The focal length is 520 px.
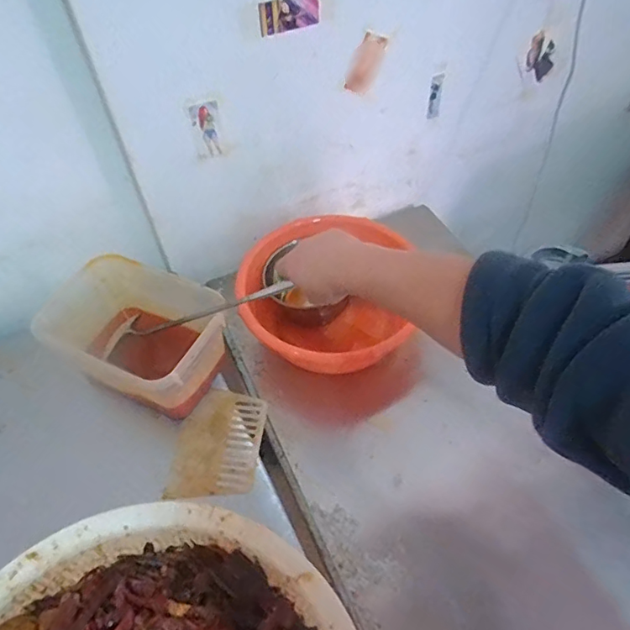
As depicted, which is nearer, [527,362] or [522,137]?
[527,362]

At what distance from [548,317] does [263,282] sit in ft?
1.744

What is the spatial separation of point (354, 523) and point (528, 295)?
422 millimetres

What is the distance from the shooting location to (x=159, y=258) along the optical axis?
897 mm

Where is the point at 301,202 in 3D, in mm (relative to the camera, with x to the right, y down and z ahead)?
(-22, -192, 891)

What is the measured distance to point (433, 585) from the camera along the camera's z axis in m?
0.626

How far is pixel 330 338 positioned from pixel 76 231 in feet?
1.455

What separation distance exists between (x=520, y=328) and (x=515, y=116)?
818 mm

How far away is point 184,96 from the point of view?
689mm

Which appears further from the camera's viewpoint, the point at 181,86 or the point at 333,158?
the point at 333,158

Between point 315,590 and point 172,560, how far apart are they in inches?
5.54

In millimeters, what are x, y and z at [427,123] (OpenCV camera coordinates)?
(191, -326, 893)

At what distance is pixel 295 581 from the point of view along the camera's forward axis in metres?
0.443

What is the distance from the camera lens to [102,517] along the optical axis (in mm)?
456

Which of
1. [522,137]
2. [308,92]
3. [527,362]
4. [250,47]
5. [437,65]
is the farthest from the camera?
[522,137]

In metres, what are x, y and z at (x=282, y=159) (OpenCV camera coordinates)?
(-0.051, -0.245, 0.822)

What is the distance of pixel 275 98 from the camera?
0.736 meters

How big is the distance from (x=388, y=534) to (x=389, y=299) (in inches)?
13.65

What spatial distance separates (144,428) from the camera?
73.5 centimetres

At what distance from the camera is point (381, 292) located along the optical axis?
480mm

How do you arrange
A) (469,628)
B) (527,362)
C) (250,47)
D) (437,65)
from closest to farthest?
(527,362) < (469,628) < (250,47) < (437,65)

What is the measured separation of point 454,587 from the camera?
0.622 metres

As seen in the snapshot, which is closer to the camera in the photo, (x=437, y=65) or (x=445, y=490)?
(x=445, y=490)
